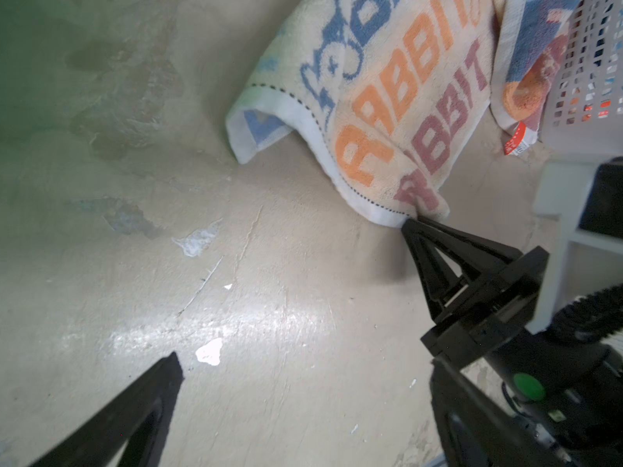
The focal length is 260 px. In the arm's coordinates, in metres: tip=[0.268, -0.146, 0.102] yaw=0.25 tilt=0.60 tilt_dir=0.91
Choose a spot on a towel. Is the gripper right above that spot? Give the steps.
Towel: at (371, 75)
Where the gripper would land: (235, 294)
Error right in the picture: about 0.108 m
Error up in the picture: about 0.148 m
Picture right, in the arm's axes = (cos(yaw), sin(yaw)) = (cos(0.25), sin(0.25)) = (0.969, 0.247)
Picture up, in the arm's axes = (-sin(yaw), cos(yaw)) = (-0.247, 0.969)
Move = error right * picture right + error up * picture up = 0.108 * (0.969, 0.247) + 0.148 * (-0.247, 0.969) = (0.068, 0.170) m
Target = tip + move = (0.268, -0.146) + (0.068, 0.170) = (0.336, 0.024) m
Length of the move = sqrt(0.068^2 + 0.170^2) = 0.183 m
Lined up (within 0.02 m)? 0.183 >= 0.02, so no
